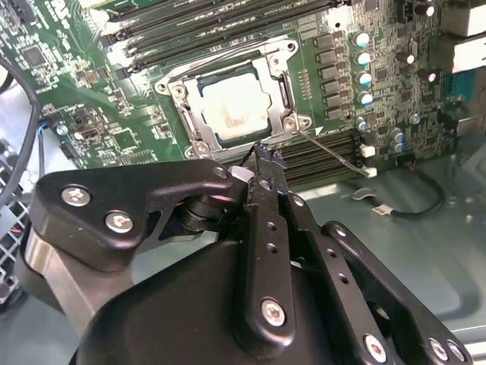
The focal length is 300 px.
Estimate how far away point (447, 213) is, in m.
0.203
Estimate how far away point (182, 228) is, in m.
0.106
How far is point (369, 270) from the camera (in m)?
0.101
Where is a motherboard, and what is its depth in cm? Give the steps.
Position in the image: (140, 81)
Opposite edges: (36, 92), (462, 92)
Span in pixels = 462 - 36 = 426 px
Actual span ≈ 30.5 cm
Distance from the camera = focal length × actual span / span in pixels = 300 × 30.5 / 426 = 21.5 cm
